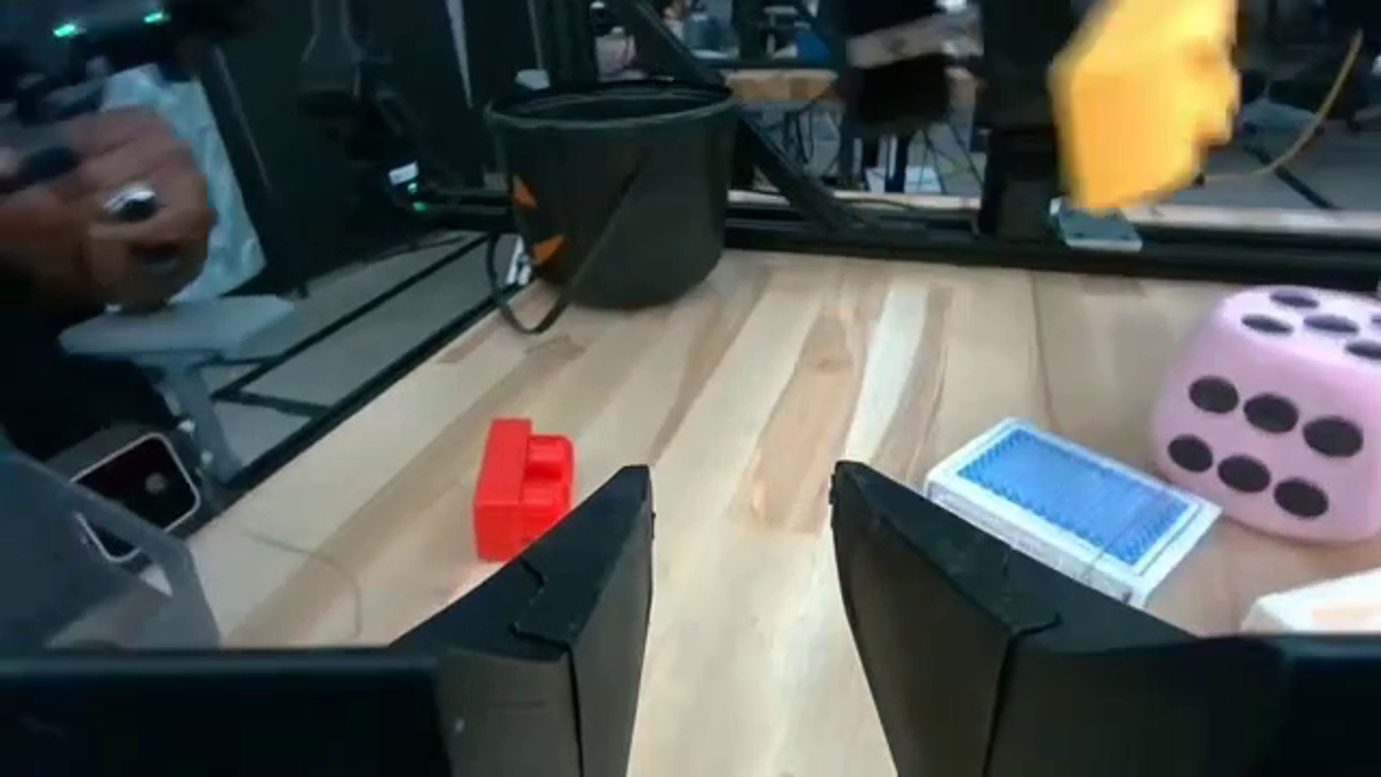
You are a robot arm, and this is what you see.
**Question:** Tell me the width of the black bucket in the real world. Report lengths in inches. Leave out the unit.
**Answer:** 5.8

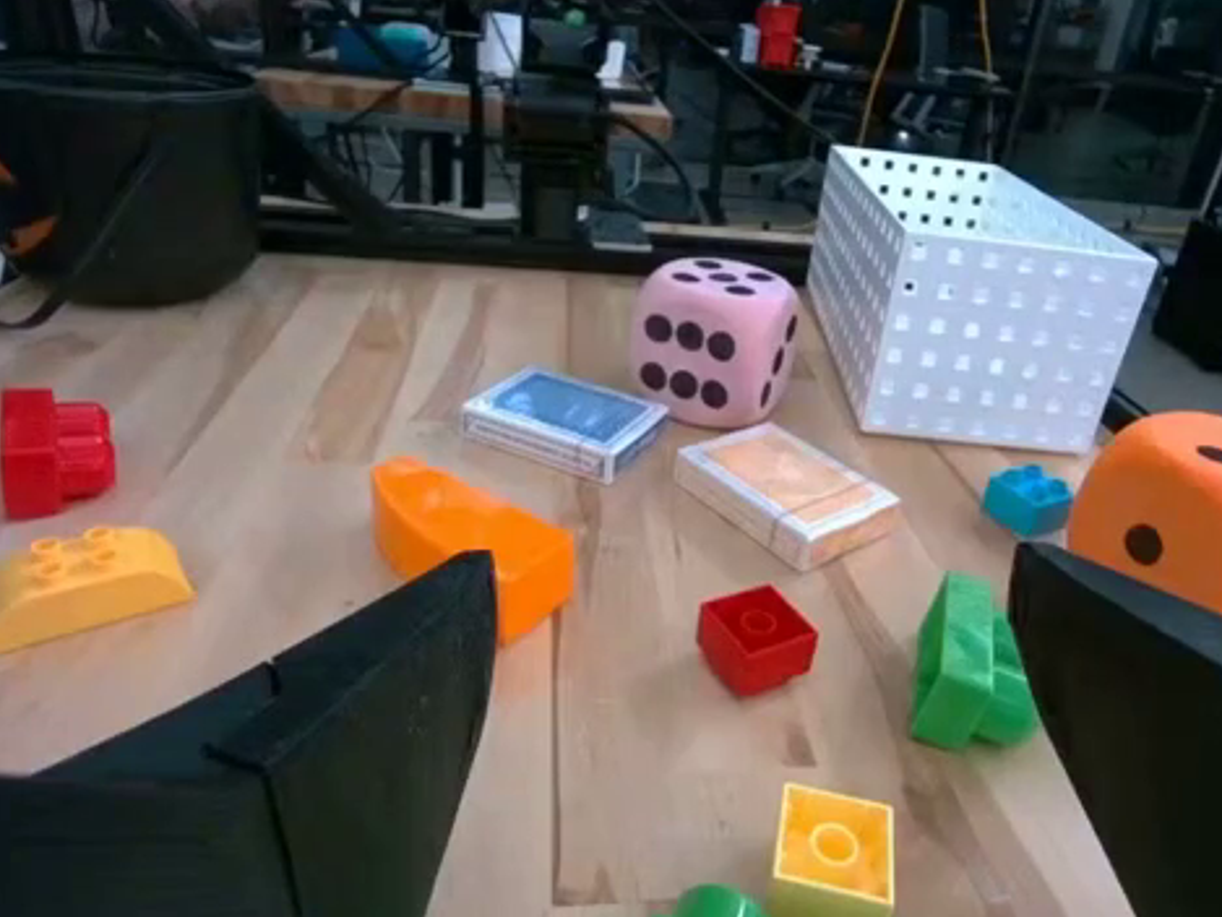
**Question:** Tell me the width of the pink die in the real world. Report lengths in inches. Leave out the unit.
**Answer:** 3.6

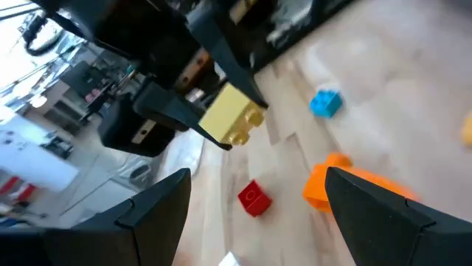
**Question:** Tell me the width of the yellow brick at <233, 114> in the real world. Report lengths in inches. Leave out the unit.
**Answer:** 1.1

